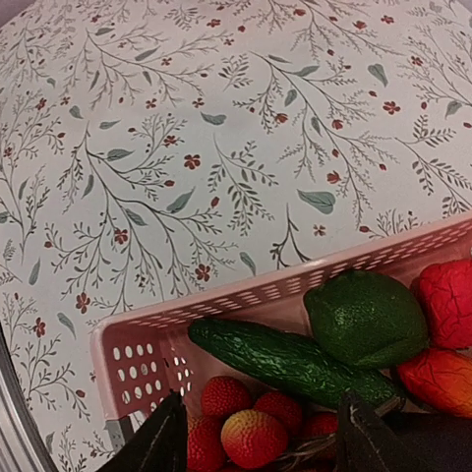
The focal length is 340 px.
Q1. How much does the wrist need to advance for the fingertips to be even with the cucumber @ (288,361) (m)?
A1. approx. 0.093 m

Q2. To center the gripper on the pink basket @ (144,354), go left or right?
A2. left

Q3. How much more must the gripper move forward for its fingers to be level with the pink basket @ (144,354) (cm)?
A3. approx. 10.1 cm

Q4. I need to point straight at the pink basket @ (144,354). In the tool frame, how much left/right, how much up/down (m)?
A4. 0.081 m to the left, then 0.085 m down

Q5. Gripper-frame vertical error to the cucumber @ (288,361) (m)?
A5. 0.080 m down

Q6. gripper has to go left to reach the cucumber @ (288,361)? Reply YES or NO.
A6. NO

